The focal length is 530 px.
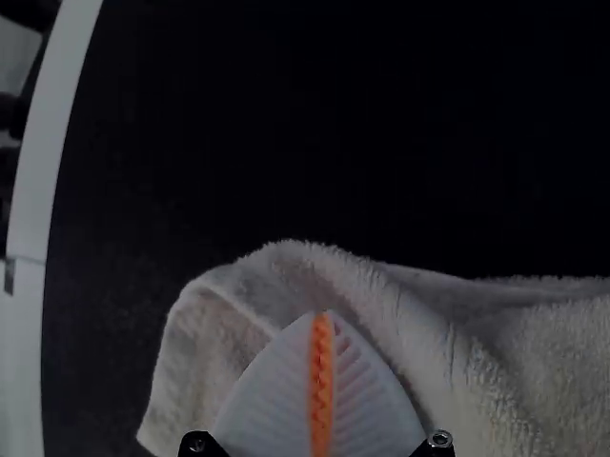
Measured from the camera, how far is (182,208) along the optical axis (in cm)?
31.4

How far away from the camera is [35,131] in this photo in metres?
0.544

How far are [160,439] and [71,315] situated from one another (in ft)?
0.838

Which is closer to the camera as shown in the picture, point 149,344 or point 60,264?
point 149,344

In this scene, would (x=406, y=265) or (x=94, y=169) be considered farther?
(x=94, y=169)

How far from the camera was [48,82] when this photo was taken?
54.3 centimetres

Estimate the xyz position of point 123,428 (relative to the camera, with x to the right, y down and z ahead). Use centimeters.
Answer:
(-13.7, 13.8, 33.6)

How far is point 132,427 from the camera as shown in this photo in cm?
32.9

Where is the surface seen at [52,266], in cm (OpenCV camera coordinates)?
(-23.9, 2.6, 43.2)

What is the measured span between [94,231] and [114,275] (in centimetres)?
5.0

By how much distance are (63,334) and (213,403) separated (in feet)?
0.928

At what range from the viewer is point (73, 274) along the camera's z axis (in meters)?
0.400

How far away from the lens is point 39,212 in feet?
1.634

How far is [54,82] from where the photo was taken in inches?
20.71

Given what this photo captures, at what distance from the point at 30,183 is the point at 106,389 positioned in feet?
1.008

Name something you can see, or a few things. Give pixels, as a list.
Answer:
- towel (515, 353)

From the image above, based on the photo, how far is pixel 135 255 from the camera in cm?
34.1

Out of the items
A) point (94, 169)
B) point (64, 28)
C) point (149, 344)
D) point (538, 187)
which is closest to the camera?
point (538, 187)
